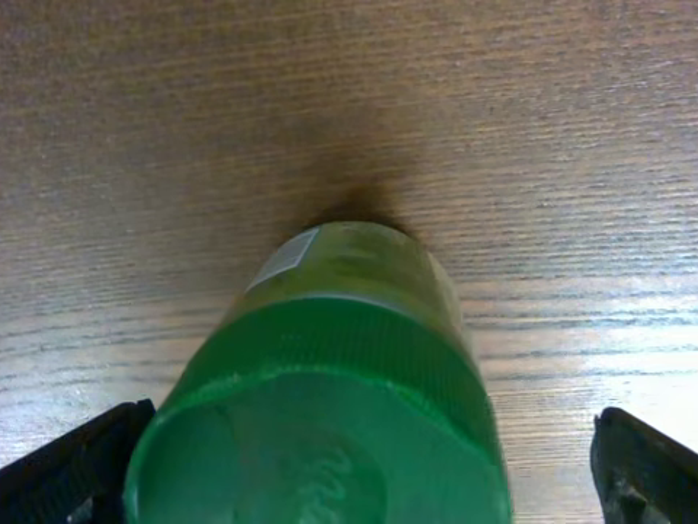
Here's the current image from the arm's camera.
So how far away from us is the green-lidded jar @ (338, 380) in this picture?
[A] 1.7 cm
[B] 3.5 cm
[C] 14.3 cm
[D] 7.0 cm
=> D
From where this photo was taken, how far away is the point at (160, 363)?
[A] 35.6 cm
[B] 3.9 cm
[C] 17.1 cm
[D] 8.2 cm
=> C
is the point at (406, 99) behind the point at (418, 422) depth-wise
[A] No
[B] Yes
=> B
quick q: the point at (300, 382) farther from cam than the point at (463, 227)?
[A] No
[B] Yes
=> A
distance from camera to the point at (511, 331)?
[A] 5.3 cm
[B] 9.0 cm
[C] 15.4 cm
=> C
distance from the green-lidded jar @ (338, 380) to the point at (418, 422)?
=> 1.4 cm
